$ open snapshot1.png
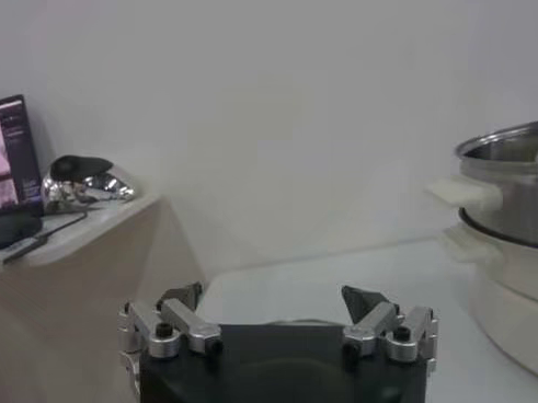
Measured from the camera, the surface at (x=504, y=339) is 37.9 cm away.
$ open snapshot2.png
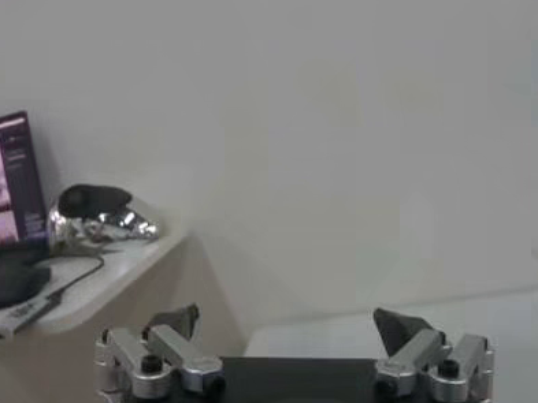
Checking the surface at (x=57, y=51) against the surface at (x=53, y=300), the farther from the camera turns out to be the surface at (x=57, y=51).
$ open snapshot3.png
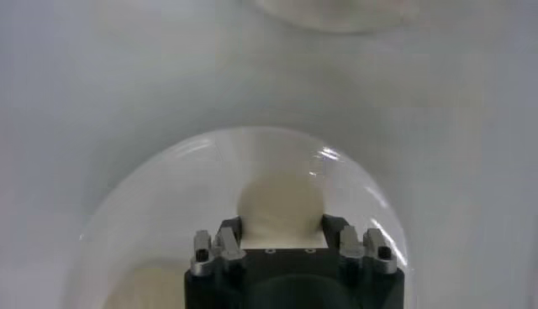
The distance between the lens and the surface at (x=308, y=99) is 29.8 cm.
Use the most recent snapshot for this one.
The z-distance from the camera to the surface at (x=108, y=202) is 24.3 cm.
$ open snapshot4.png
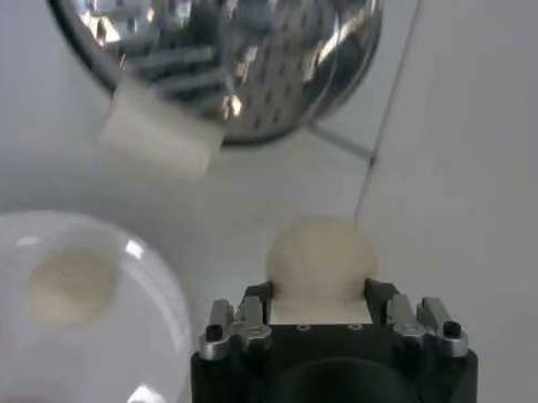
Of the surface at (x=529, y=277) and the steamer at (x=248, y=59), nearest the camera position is the steamer at (x=248, y=59).
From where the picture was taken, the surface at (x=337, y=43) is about 36.5 cm away.
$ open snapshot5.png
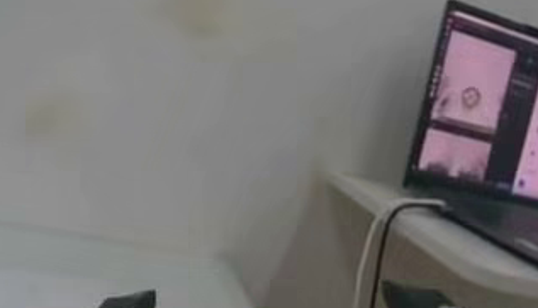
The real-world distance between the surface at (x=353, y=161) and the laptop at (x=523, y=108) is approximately 24.7 cm.
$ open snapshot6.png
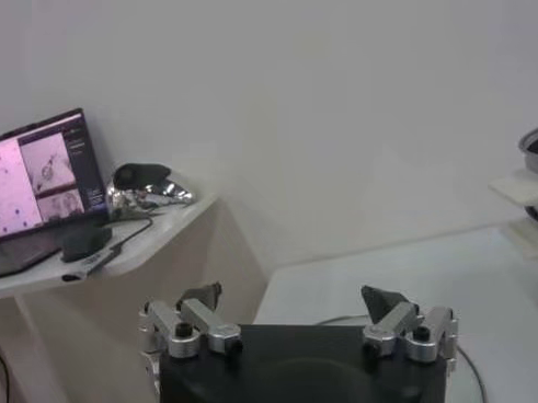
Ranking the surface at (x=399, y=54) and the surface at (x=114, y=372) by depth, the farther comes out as the surface at (x=114, y=372).
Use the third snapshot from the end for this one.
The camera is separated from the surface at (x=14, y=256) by 41.1 cm.
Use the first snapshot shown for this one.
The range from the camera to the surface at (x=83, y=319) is 89.4 cm.
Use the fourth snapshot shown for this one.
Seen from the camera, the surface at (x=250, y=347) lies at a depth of 15.3 cm.
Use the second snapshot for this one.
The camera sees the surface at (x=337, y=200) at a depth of 74.9 cm.
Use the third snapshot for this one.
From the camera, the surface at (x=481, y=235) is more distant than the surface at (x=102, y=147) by 9.0 cm.
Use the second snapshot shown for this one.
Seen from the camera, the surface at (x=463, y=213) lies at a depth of 70.9 cm.
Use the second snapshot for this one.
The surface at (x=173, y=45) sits 76.7 cm from the camera.
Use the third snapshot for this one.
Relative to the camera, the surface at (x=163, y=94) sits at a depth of 26.7 cm.
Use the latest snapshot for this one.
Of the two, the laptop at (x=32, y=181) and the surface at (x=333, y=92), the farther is the laptop at (x=32, y=181).
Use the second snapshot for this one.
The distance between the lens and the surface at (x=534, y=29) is 64.7 cm.
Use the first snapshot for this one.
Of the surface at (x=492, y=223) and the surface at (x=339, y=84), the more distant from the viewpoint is the surface at (x=339, y=84).
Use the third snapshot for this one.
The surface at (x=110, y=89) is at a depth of 25.7 cm.
